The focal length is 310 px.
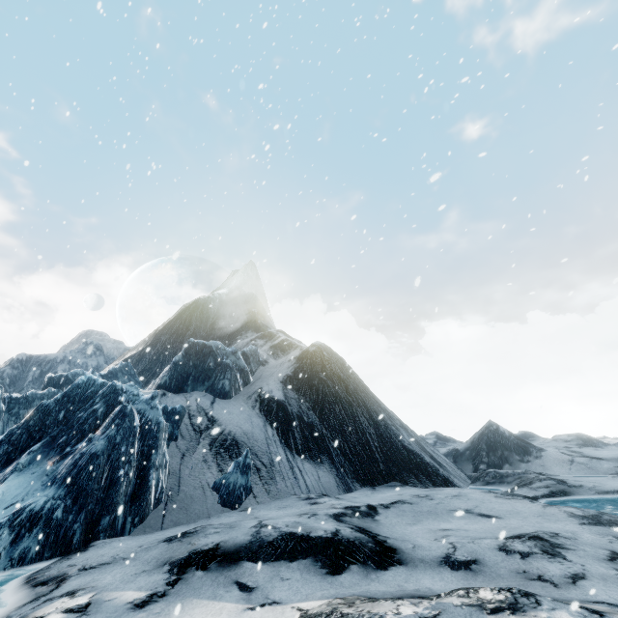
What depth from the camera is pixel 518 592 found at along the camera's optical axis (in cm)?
393

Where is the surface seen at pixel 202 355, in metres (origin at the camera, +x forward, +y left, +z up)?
(22.11, 7.63, -3.35)

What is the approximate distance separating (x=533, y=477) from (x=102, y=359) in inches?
3100

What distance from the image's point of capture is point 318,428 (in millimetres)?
18156

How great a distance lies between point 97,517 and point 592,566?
495 inches

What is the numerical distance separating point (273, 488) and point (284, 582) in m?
8.16

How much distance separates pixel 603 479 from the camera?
1639 centimetres

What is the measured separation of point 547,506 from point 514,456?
724 inches

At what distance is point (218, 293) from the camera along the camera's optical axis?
48.1m

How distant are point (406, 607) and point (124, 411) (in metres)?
12.7

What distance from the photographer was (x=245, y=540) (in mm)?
7137

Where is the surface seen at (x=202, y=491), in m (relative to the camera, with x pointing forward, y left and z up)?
(12.53, 4.33, -7.38)

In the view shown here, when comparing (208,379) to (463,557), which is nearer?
(463,557)

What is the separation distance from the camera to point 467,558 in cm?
612

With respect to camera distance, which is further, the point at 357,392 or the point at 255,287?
the point at 255,287

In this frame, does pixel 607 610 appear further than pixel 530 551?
No

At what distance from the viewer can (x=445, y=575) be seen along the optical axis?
573cm

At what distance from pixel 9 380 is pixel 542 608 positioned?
3016 inches

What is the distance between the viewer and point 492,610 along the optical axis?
3.64 m

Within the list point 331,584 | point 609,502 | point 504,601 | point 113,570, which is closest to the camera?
point 504,601

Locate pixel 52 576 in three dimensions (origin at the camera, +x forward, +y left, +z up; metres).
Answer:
(6.69, 5.55, -5.80)

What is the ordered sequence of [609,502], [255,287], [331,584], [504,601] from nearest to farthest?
[504,601] → [331,584] → [609,502] → [255,287]

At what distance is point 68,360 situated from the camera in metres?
64.2
